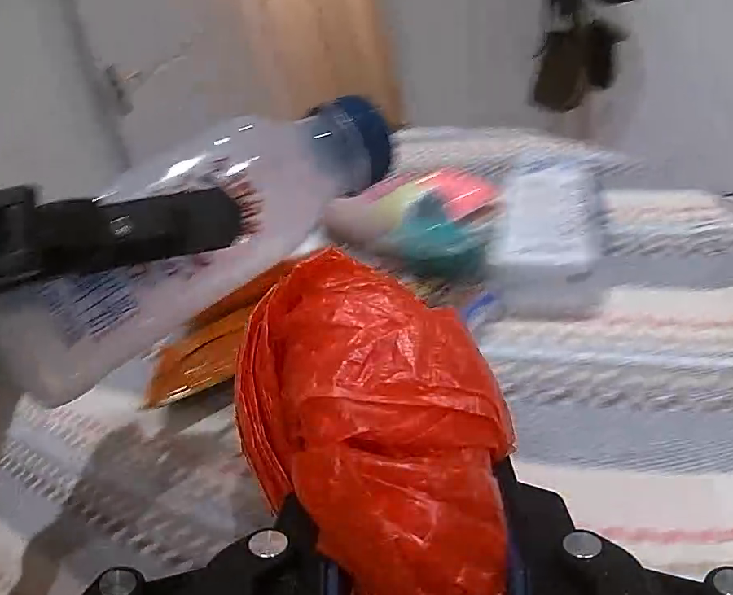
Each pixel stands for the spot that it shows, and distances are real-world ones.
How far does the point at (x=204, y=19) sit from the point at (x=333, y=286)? 2.19 meters
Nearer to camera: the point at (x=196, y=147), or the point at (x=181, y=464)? The point at (x=196, y=147)
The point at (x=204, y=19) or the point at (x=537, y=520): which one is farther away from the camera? The point at (x=204, y=19)
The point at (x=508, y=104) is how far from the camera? 1.69 meters
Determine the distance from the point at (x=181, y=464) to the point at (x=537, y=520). 0.22 meters
